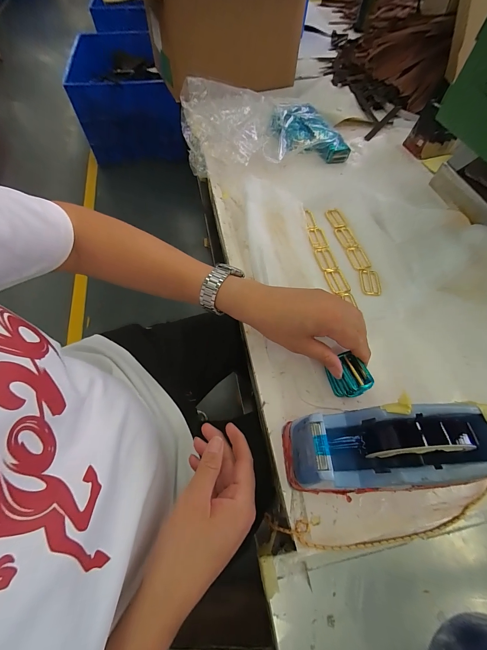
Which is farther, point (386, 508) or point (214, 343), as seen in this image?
point (214, 343)

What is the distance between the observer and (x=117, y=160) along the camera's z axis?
1934mm

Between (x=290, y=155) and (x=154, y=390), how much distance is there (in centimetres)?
57.3

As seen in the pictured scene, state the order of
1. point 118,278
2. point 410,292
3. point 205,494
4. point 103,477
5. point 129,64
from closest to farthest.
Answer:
point 103,477
point 205,494
point 118,278
point 410,292
point 129,64

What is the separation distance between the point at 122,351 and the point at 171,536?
30.4 cm

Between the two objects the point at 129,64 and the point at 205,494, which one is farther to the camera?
the point at 129,64

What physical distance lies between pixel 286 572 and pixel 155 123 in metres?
2.163

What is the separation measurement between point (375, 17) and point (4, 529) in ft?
5.456

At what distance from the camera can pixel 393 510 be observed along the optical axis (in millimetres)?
292

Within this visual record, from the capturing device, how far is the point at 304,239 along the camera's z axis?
497 mm

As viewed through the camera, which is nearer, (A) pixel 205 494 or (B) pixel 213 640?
(A) pixel 205 494

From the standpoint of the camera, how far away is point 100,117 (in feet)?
5.563

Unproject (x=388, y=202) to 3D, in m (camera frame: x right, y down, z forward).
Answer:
(0.263, -0.223, 0.494)

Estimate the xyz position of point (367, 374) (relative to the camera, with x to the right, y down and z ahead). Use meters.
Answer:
(0.152, 0.061, 0.331)

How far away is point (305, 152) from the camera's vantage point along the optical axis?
607 millimetres

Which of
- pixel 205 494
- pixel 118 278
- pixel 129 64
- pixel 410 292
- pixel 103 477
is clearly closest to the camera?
pixel 103 477

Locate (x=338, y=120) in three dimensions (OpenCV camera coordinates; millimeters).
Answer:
(244, -528, 699)

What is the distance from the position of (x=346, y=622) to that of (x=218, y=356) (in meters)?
0.463

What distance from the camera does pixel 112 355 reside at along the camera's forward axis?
17.55 inches

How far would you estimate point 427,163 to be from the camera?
0.633 meters

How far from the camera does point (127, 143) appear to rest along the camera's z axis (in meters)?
1.811

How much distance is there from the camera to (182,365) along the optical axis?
24.21 inches

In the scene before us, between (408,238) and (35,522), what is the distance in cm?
59.0
